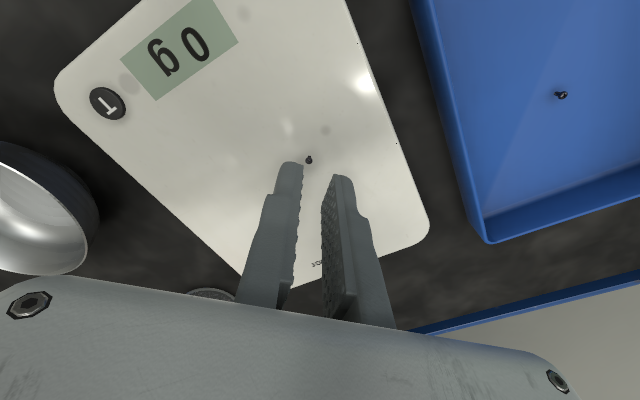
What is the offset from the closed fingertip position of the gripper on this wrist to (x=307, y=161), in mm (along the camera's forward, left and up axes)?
(13, 4, 8)

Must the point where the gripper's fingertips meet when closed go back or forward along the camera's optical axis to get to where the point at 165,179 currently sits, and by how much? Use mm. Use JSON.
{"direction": "forward", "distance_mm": 29}

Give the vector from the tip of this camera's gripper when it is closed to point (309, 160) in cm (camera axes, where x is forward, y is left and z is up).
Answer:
(1.3, 0.3, 0.9)

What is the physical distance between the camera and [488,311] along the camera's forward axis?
0.960ft

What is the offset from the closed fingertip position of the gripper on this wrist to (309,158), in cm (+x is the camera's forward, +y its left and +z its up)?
(1.3, 0.3, 1.0)

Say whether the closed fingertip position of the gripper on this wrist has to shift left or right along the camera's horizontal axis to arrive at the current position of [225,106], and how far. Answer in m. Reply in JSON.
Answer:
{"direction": "left", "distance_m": 0.051}

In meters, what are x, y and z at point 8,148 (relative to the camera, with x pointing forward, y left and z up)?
(0.155, 0.191, 0.032)

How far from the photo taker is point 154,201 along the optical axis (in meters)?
0.207

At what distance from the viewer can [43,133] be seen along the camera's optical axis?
0.572ft

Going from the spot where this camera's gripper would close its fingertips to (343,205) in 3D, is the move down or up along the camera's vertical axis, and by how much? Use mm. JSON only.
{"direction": "down", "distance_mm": 18}

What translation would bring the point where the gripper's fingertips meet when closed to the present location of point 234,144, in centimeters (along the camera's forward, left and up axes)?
(1.5, 5.0, 1.9)

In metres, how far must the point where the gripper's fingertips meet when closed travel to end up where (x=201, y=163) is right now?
0.078

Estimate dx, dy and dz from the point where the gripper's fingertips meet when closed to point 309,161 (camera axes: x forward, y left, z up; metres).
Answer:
(0.014, 0.003, 0.008)

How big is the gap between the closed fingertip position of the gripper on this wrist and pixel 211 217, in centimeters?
9.7

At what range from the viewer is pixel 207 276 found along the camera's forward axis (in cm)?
26.0

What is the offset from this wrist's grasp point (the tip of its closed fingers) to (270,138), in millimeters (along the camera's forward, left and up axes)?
(13, 27, 22)

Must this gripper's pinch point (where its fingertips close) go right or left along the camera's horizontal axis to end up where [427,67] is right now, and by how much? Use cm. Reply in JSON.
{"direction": "right", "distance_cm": 6.6}
